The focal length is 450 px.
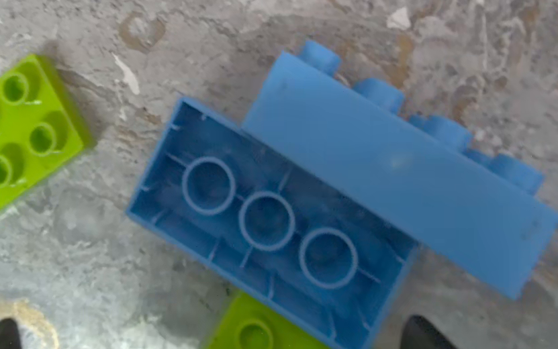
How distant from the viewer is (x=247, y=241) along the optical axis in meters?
0.123

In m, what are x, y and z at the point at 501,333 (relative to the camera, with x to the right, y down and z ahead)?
(0.058, 0.038, 0.141)

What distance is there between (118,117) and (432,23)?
0.098 meters

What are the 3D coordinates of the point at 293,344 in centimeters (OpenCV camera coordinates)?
(0.2, 3.8, 12.2)

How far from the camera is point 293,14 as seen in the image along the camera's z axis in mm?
132

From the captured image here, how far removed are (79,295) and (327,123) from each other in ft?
0.317

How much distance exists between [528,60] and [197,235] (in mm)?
101

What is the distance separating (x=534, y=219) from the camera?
0.105 m

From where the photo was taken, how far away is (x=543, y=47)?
132mm

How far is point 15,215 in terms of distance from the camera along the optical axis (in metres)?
0.142

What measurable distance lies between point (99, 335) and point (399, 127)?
0.109 m

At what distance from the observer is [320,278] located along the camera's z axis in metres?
0.114

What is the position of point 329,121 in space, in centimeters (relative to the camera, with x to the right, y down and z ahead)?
(1.1, -1.2, 10.3)

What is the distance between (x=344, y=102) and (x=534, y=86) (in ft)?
0.209

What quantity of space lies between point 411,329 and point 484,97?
0.065 meters

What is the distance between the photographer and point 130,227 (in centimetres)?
14.1

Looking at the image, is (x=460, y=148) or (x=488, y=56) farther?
(x=488, y=56)

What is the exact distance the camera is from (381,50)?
0.133 m

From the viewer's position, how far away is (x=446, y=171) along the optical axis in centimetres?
10.4

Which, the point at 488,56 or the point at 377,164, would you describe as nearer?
the point at 377,164

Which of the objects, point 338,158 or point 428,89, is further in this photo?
point 428,89
